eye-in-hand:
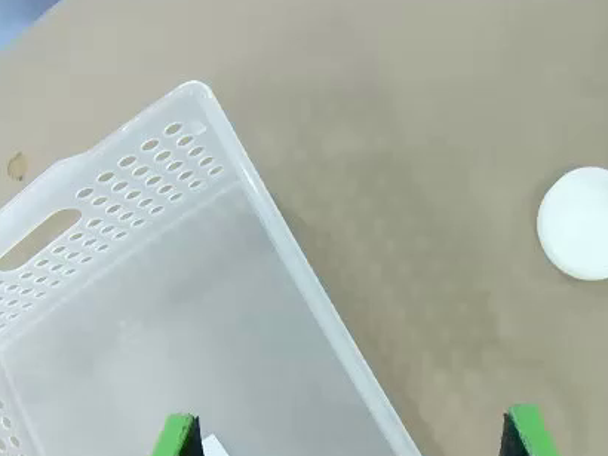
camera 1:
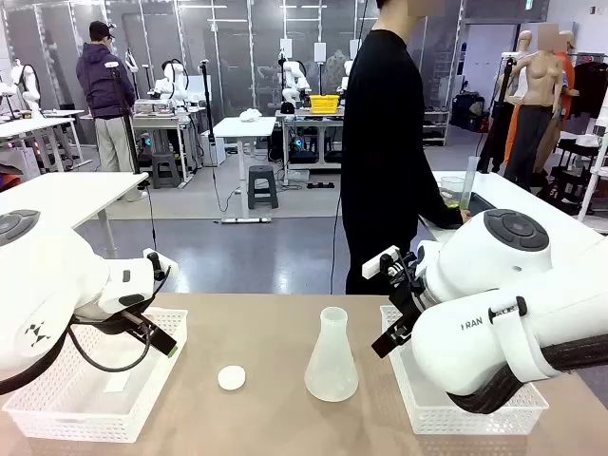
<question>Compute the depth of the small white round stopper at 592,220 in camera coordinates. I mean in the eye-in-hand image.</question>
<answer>Approximately 22.7 centimetres.</answer>
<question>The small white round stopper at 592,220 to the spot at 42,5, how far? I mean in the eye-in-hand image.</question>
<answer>Approximately 166.6 centimetres.</answer>
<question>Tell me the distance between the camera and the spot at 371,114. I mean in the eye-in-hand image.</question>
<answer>Approximately 26.8 centimetres.</answer>
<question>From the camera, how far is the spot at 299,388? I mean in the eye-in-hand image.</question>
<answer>Approximately 24.5 centimetres.</answer>
